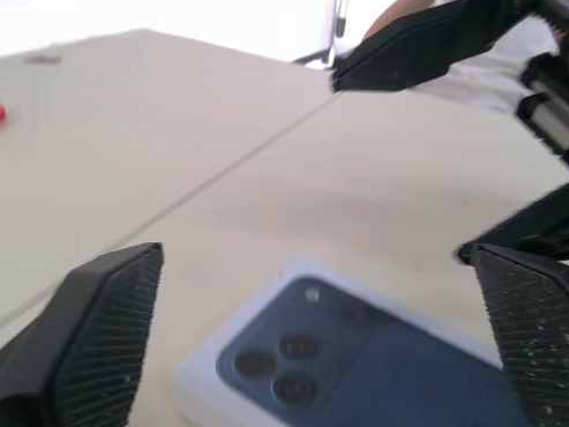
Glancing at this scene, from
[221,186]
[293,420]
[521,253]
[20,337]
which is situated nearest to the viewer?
[20,337]

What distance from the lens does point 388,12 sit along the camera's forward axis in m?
0.95

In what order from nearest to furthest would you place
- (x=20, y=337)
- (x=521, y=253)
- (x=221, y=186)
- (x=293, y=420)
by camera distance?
(x=20, y=337), (x=521, y=253), (x=293, y=420), (x=221, y=186)

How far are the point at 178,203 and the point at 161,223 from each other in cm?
2.8

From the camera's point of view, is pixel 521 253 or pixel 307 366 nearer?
pixel 521 253

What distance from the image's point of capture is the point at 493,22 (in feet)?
0.56

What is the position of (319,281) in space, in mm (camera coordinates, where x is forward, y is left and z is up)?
(228, -17, -34)

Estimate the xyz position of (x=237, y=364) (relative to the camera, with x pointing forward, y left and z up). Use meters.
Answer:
(0.181, 0.019, -0.061)

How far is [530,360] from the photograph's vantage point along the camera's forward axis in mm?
81

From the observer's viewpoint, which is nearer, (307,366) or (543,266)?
(543,266)

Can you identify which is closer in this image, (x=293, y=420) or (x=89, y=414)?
(x=89, y=414)

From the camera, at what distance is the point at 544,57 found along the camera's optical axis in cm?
17.4

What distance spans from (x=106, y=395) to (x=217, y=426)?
114 millimetres

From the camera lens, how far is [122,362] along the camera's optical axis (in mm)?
76

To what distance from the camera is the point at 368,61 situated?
166 millimetres

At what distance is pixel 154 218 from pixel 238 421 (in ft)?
0.59

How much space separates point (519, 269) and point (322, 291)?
0.465 feet

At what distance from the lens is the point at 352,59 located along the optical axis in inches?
6.64

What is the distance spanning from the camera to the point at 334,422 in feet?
0.53

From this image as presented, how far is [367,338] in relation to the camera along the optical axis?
0.20 metres

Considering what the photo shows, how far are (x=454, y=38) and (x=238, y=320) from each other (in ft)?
0.47

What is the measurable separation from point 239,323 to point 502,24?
0.525 feet

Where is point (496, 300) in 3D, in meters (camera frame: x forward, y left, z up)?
(0.093, -0.044, -0.018)
